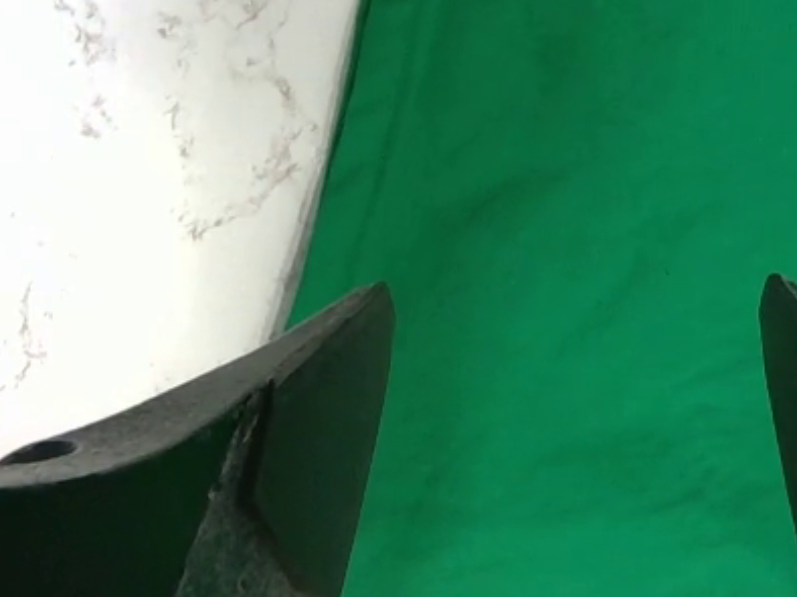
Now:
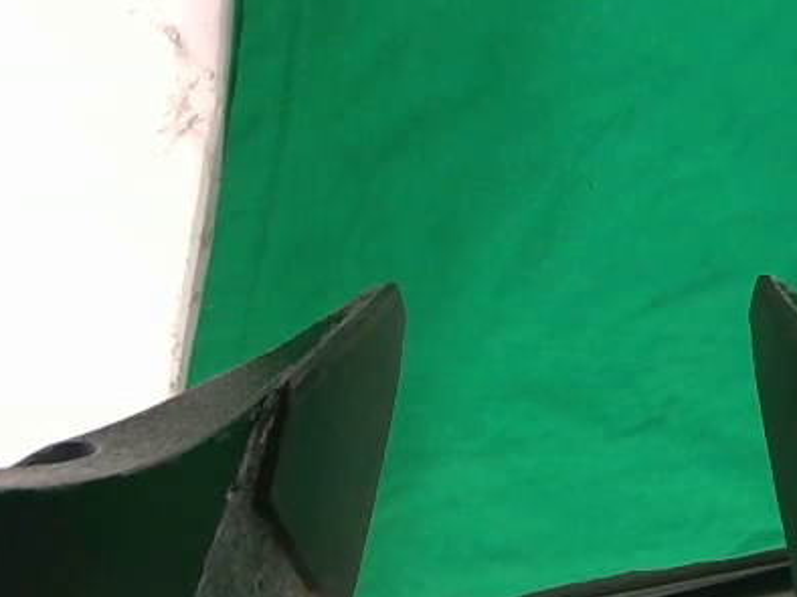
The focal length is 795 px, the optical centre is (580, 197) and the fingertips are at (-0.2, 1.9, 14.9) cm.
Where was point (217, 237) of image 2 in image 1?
[303, 281]
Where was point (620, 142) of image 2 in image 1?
[704, 233]
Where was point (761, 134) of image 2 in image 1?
out of view
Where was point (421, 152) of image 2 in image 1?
[507, 219]
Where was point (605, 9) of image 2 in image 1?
[717, 105]
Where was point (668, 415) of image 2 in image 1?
[706, 488]
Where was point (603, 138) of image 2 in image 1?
[689, 228]
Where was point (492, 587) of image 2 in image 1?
out of view
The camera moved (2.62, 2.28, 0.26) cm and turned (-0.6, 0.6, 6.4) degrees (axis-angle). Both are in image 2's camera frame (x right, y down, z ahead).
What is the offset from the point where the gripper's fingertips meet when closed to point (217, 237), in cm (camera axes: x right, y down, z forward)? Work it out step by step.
Match in image 1: (303, 281)
Lens distortion: small
Corrected for the turn = (303, 281) rotated by (0.6, -0.6, -6.4) degrees = (305, 304)
Shift in x = 305 − 217 = 88 px
Pixels from centre = 305 − 580 = -275 px
Depth = (focal length × move right − pixels from centre × move ahead) ÷ shift = (795 × 2.62 − (-275) × 0.26) ÷ 88 = (2082.9 − (-71.5)) ÷ 88 = 2154.4 ÷ 88 = 24.5 cm
Right of the camera = (x − centre x) × depth ÷ focal length = (217 − 580) × 24.5 ÷ 795 = -11.2 cm
Down from the camera = (y − centre y) × depth ÷ focal length = (237 − 197) × 24.5 ÷ 795 = 1.2 cm
From the fingertips = (right, down, depth) − fingertips = (-11.2, 1.2, 24.5) − (-0.2, 1.9, 14.9) = (-11.0, -0.7, 9.6) cm
Is that point where the fingertips would close? no
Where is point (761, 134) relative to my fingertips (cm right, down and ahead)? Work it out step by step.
Match in image 1: out of view, so can't triangulate
Depth by eye ≈ 33.5 cm
Right of the camera = (x − centre x) × depth ÷ focal length = (761 − 580) × 33.5 ÷ 795 = 7.6 cm
Down from the camera = (y − centre y) × depth ÷ focal length = (134 − 197) × 33.5 ÷ 795 = -2.7 cm
From the fingertips = (right, down, depth) − fingertips = (7.6, -2.7, 33.5) − (-0.2, 1.9, 14.9) = (7.8, -4.6, 18.6) cm
Is that point where the fingertips would close? no
